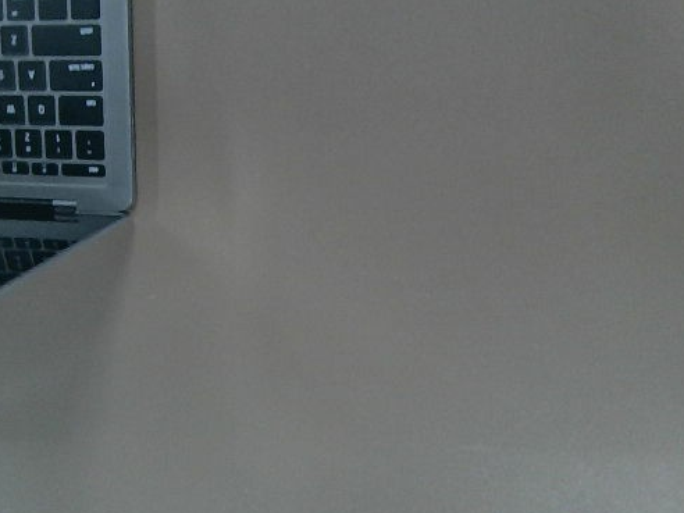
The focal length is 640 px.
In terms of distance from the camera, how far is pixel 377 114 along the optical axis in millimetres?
326

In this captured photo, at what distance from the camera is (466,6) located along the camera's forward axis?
31.0 centimetres

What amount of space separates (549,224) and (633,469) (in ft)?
0.437

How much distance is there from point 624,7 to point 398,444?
0.795 feet

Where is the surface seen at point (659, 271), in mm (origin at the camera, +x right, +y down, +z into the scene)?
(152, 7, 317)

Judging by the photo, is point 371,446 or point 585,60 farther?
point 371,446

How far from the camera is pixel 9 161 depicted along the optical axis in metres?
0.353

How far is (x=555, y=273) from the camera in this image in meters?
0.325

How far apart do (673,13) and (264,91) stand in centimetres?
19.3

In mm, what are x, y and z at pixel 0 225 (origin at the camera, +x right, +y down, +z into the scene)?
(-198, -18, 362)

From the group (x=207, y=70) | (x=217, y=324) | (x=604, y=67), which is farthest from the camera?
(x=217, y=324)

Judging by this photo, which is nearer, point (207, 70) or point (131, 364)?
point (207, 70)

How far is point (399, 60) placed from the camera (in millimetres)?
319

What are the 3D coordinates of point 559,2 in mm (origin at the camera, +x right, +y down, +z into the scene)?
(100, -118, 304)

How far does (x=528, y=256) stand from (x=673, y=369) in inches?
3.49

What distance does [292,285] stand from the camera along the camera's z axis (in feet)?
1.141

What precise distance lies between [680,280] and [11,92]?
14.16 inches

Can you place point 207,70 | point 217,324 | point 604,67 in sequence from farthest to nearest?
1. point 217,324
2. point 207,70
3. point 604,67

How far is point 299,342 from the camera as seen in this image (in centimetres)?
35.2

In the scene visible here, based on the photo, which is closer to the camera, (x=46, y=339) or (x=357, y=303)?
(x=357, y=303)

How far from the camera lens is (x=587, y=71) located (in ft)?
1.008

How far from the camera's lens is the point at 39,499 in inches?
15.70

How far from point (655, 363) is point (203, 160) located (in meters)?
0.252
